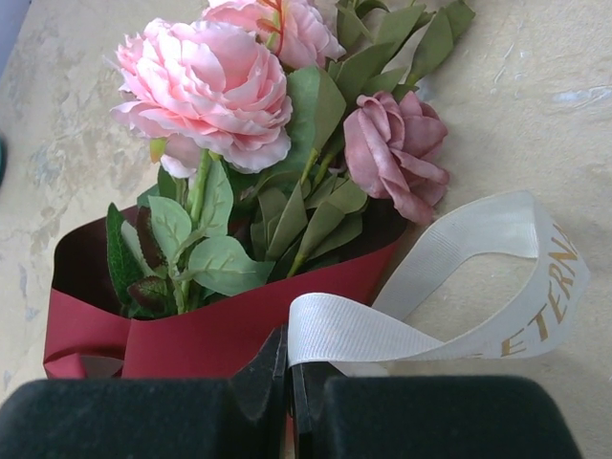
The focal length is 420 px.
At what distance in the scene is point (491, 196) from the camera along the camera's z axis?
6.61 inches

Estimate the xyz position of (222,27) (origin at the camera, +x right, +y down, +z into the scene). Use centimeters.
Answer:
(-3.3, -8.0, 16.2)

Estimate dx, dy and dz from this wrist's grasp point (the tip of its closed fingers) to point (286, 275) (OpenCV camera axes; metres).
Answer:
(-0.003, -0.017, 0.038)

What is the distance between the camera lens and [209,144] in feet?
0.529

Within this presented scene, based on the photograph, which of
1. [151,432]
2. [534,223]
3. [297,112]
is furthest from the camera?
[297,112]

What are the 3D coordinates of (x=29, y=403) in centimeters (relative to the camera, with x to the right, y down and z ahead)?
(-2.2, 1.4, 3.2)

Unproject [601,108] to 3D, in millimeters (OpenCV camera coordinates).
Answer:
(110, -45, 156)

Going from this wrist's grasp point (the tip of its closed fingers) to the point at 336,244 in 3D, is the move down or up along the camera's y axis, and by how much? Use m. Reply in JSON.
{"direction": "up", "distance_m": 0.031}

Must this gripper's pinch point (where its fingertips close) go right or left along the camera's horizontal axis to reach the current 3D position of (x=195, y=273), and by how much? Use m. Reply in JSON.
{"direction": "left", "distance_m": 0.044}

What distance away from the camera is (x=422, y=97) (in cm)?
19.8

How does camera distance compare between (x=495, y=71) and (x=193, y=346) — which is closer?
(x=193, y=346)

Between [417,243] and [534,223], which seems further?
[417,243]

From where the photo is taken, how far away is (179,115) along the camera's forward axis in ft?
0.518

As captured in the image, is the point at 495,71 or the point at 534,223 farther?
the point at 495,71

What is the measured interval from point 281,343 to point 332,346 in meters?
0.015

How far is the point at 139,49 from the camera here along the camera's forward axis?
0.220m

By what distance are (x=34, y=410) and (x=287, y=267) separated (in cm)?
15.3

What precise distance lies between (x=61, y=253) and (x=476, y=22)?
9.25 inches

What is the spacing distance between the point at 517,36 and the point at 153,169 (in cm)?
24.5

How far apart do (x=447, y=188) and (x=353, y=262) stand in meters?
0.056

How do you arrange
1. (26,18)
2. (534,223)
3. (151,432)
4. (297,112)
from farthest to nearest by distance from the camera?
1. (26,18)
2. (297,112)
3. (534,223)
4. (151,432)

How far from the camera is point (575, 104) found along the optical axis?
0.530 feet

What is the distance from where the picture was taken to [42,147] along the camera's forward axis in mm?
427

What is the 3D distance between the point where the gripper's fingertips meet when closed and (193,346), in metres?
0.040

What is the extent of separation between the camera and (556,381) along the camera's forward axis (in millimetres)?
149

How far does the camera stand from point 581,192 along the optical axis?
155mm

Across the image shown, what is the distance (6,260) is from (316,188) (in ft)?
1.351
